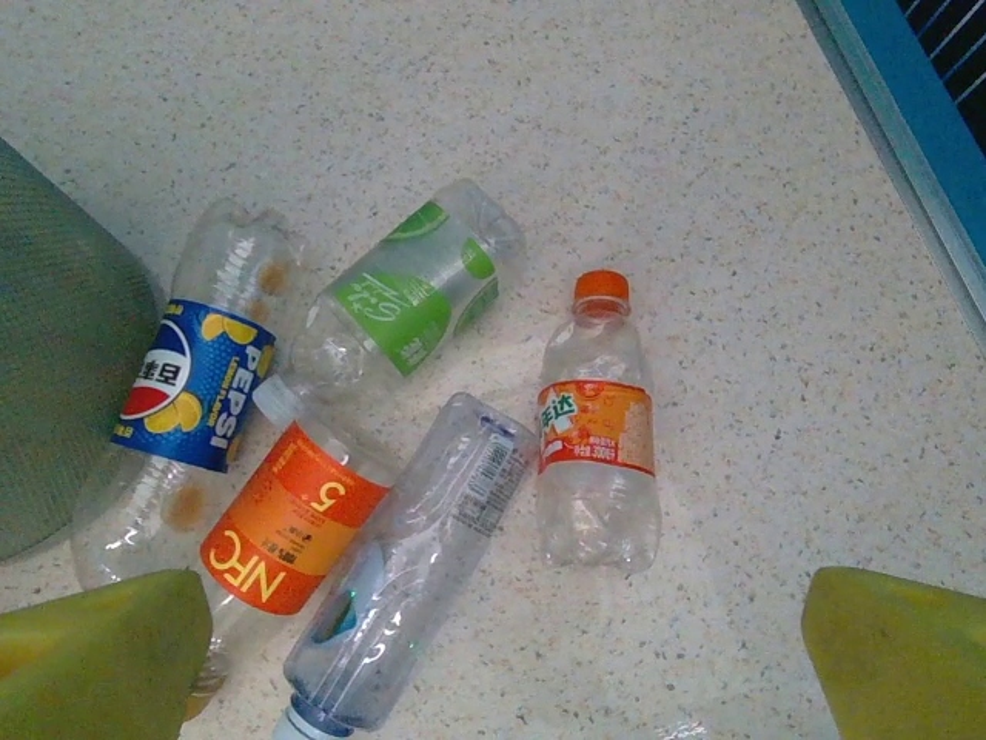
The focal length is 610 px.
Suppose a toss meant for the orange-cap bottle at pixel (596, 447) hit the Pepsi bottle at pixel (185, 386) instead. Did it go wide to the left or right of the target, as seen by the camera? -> Left
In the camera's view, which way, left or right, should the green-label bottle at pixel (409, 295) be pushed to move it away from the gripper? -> Left
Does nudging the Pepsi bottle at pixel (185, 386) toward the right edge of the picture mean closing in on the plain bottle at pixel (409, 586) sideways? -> Yes
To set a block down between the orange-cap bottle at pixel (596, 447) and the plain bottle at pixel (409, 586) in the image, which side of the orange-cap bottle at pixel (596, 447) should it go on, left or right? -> Left
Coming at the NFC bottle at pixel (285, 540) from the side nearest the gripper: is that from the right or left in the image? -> Right
